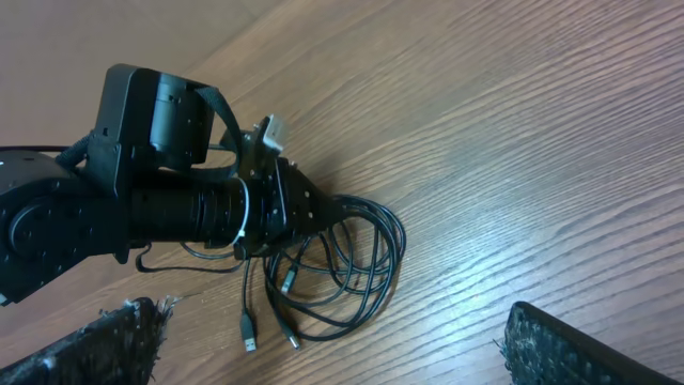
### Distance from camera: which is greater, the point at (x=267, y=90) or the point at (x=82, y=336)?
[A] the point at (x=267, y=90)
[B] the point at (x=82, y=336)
[A]

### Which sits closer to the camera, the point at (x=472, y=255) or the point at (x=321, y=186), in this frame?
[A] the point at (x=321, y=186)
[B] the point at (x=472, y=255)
[B]

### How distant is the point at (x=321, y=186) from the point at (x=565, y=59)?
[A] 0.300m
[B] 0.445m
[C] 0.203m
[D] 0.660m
[A]

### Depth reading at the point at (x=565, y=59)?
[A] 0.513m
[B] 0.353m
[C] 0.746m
[B]

